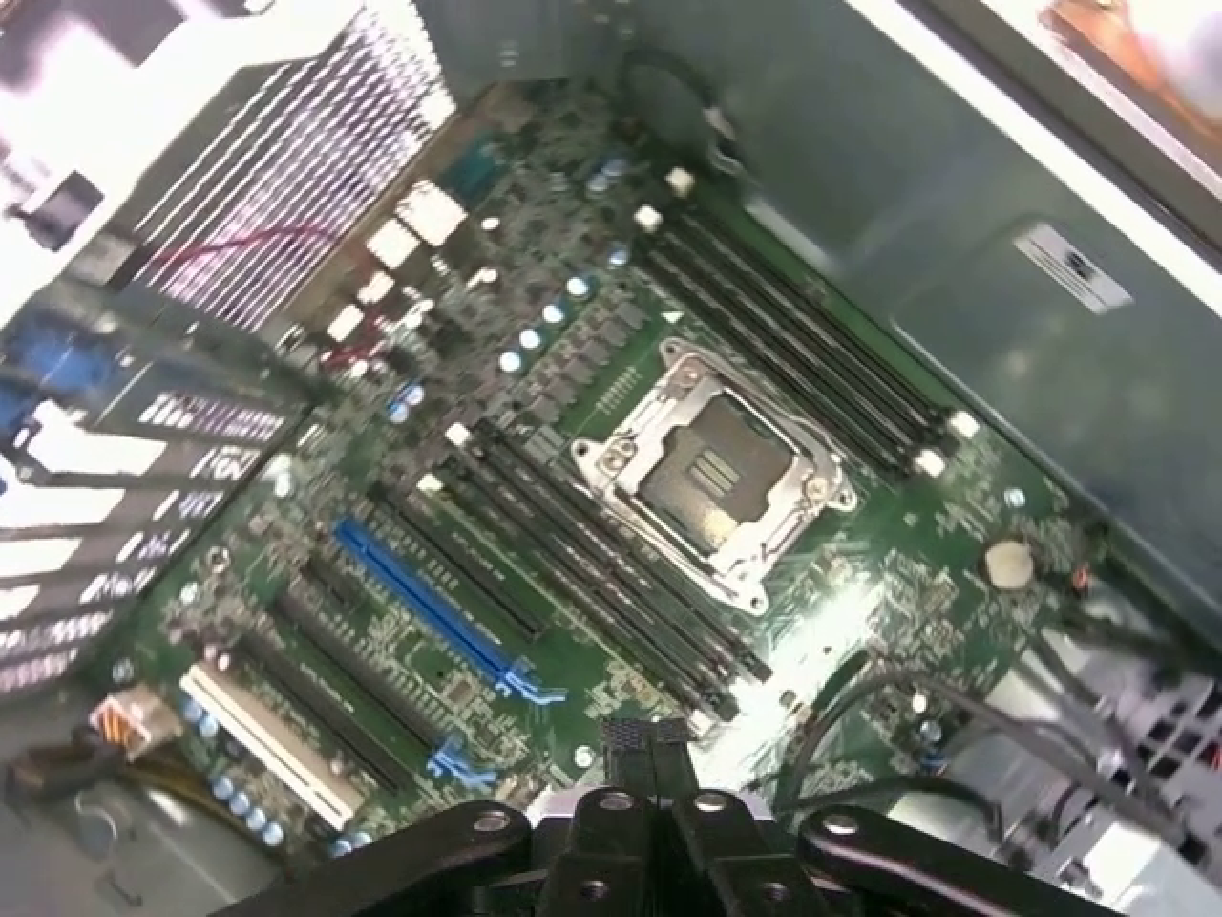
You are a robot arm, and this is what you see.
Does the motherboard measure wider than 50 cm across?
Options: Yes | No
No
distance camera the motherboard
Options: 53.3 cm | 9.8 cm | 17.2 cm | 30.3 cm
30.3 cm
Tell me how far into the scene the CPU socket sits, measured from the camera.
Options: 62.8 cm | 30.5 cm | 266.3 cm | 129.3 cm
30.5 cm
